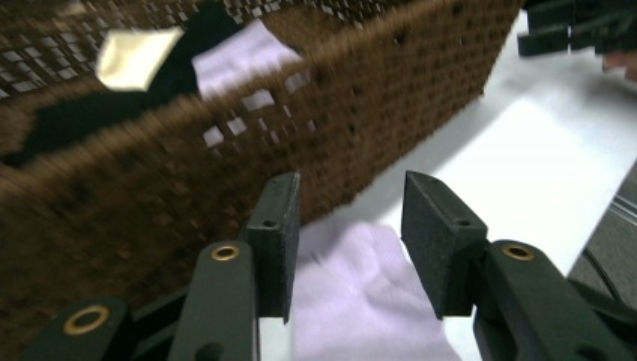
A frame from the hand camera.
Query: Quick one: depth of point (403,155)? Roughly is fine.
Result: 0.25 m
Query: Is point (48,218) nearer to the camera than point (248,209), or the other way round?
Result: point (48,218)
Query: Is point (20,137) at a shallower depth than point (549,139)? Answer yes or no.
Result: yes
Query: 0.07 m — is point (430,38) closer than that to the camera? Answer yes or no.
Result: no
